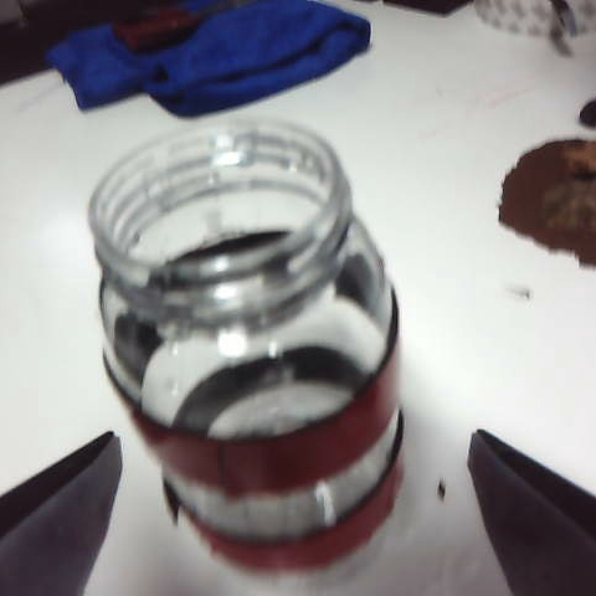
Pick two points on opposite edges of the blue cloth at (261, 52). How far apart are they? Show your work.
Actual span ≈ 23.2 cm
Edge pixels: (69, 83), (369, 35)
Apparent span = √((369 − 69)² + (83 − 35)²) = 304 px
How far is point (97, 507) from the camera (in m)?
0.10
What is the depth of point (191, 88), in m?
0.37
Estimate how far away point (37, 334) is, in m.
0.26
